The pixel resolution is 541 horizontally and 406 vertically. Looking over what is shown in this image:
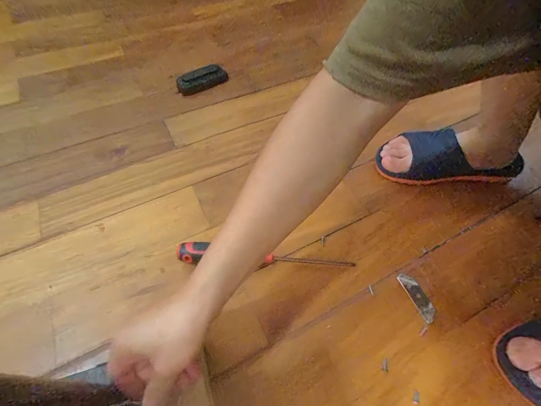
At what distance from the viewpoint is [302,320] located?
0.353 metres

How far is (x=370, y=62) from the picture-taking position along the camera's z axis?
0.208 metres

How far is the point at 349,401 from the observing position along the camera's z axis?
30.5 cm

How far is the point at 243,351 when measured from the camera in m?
0.328

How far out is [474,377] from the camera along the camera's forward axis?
31.9 centimetres

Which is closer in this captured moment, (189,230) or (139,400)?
(139,400)

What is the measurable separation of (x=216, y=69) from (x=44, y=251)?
0.453 meters

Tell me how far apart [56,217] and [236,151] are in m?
0.299

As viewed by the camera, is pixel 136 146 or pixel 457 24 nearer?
pixel 457 24

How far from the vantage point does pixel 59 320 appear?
34.2 cm

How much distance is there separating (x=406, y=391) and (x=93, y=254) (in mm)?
429

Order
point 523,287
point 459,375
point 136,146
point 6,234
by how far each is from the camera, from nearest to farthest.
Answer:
point 459,375
point 523,287
point 6,234
point 136,146

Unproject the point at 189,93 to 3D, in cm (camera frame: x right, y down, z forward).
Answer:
(-17.2, -23.2, 59.0)

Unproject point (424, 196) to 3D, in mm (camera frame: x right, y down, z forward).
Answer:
(251, -11, 452)

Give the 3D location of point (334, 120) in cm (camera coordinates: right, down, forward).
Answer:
(5.3, -6.8, 22.9)

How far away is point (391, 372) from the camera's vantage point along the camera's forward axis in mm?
319

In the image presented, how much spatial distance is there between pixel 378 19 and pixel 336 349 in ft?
1.099

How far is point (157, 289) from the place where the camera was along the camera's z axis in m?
0.364

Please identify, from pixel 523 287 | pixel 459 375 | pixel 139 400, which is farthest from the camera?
pixel 523 287

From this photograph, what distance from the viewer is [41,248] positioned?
0.390 meters

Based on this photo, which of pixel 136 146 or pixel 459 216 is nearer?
pixel 459 216

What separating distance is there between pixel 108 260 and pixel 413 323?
41.2cm

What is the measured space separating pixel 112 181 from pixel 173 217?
0.128 meters
